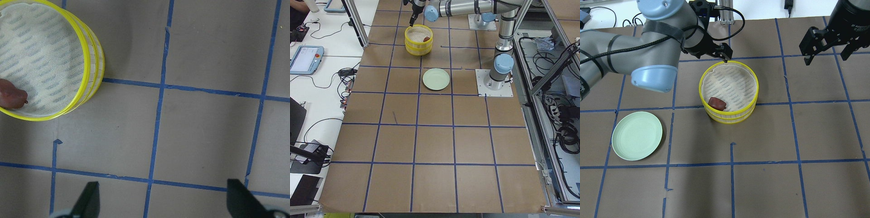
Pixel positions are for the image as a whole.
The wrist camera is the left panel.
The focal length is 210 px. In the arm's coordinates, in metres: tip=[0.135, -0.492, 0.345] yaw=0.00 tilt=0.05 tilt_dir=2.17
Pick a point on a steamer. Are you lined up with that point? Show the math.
Steamer: at (93, 68)
Where the gripper would land: (155, 122)
Gap right in the image: about -0.115 m
Gap up in the image: about 0.119 m
Image right, in the arm's axes = (cos(yaw), sin(yaw)) = (cos(0.00), sin(0.00)) = (1.000, 0.000)
Image up, in the arm's axes = (-sin(yaw), cos(yaw)) = (0.000, 1.000)
Move = gap right * image right + gap up * image up = -0.115 * (1.000, 0.000) + 0.119 * (0.000, 1.000) = (-0.115, 0.119) m
Target = tip + move = (0.135, -0.492) + (-0.115, 0.119) = (0.020, -0.373) m
Distance to move = sqrt((-0.115)^2 + 0.119^2) = 0.165 m
Lined up (within 0.02 m)? 0.165 >= 0.02, so no
